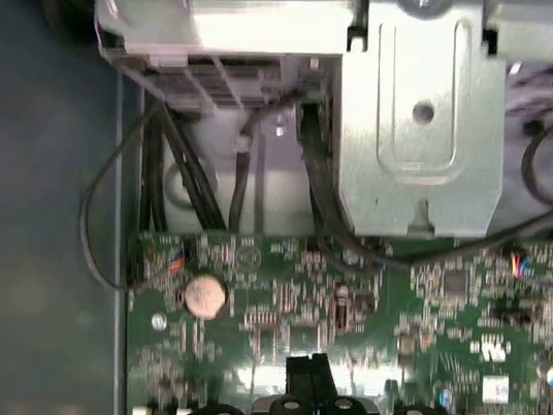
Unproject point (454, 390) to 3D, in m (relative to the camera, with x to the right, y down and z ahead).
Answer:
(0.089, 0.091, 0.202)

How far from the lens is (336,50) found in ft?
0.40

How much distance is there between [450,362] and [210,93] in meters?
0.17

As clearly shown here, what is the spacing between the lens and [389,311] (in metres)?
0.20

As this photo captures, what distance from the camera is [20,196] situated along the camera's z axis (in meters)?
0.13

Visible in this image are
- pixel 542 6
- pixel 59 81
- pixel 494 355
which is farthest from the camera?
pixel 494 355

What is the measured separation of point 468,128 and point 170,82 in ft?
0.36

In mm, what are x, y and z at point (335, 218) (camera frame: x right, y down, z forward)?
(20, 4, 135)

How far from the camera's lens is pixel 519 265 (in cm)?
18.1

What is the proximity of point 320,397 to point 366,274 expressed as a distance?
91mm

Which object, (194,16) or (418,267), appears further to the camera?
(418,267)

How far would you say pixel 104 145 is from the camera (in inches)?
7.16

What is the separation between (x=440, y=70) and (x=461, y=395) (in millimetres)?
164

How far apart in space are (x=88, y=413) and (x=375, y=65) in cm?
17.7

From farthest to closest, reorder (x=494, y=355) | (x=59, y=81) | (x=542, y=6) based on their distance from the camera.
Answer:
(x=494, y=355) → (x=59, y=81) → (x=542, y=6)

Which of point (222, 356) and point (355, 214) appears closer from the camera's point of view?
point (355, 214)

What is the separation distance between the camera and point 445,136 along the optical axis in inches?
4.63

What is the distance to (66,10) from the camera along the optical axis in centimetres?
12.8

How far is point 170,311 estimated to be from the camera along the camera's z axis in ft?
0.67

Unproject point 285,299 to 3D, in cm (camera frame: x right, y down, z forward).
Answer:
(0.4, 4.6, 20.3)

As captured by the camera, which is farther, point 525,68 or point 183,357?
point 183,357

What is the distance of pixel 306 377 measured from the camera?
0.440ft

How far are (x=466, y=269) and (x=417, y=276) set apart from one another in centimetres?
2.5
